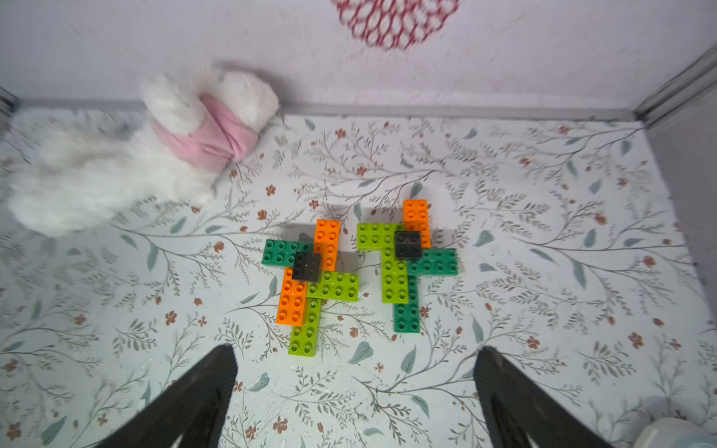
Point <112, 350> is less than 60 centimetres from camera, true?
yes
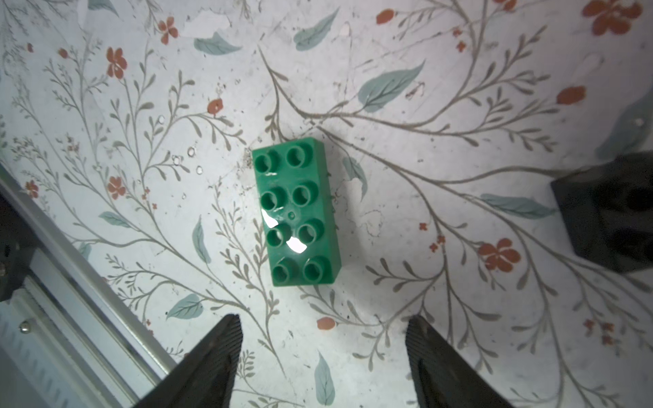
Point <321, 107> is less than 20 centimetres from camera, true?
yes
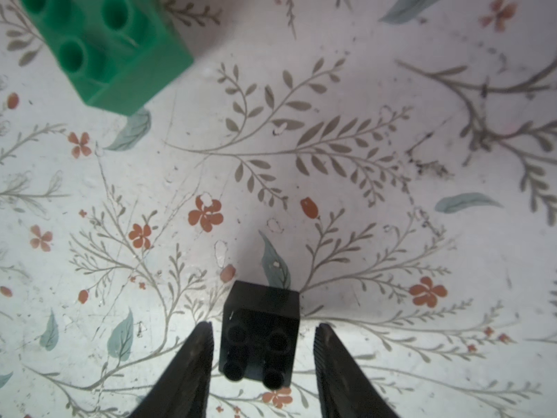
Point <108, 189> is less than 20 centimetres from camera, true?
yes
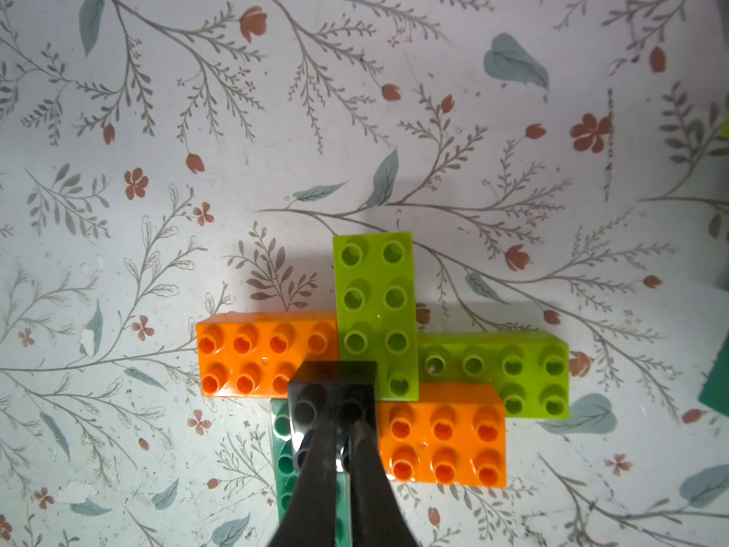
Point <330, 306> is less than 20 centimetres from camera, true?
yes
